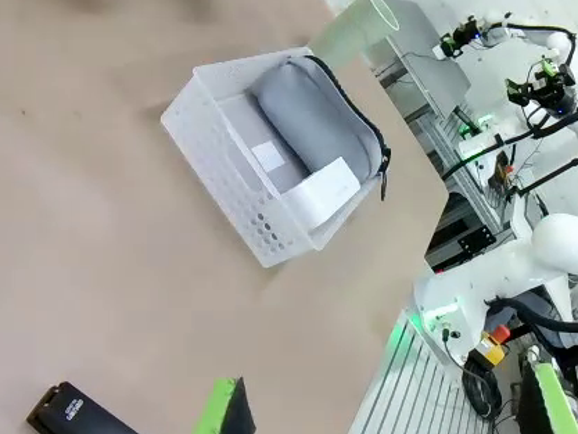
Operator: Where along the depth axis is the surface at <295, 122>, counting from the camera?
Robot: Estimated at 64.5 cm.
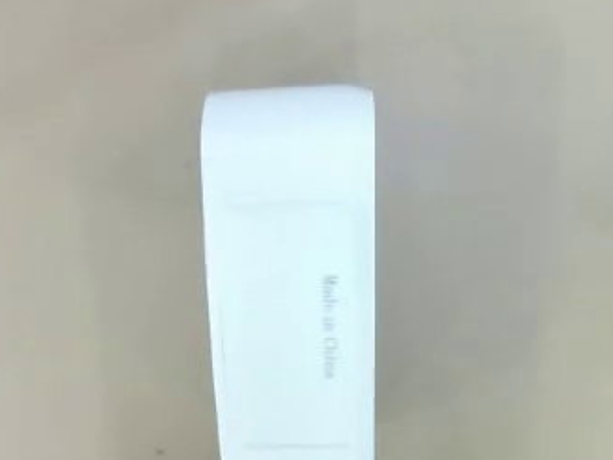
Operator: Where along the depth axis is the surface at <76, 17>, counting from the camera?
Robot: Estimated at 24.2 cm.
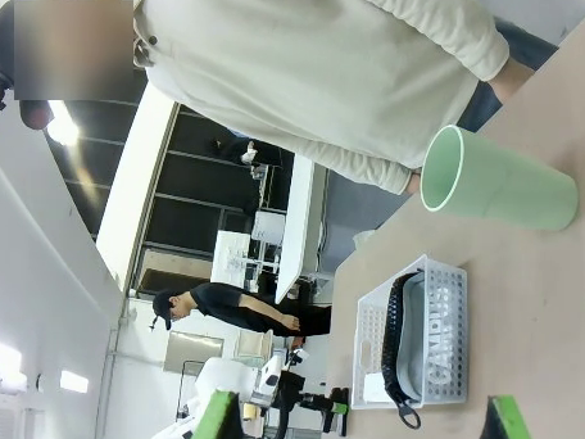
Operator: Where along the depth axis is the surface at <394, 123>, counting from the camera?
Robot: Estimated at 78.6 cm.
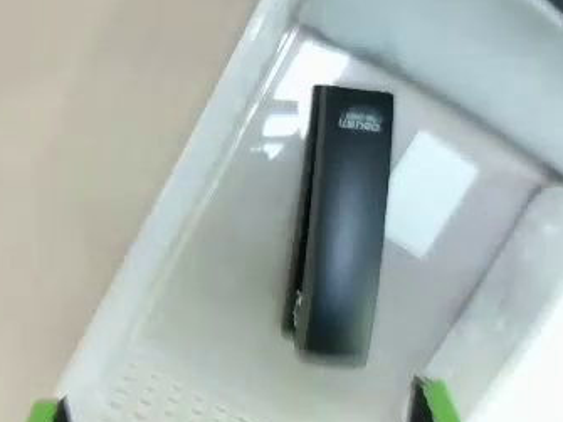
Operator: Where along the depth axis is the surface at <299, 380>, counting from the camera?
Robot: Estimated at 29.7 cm.
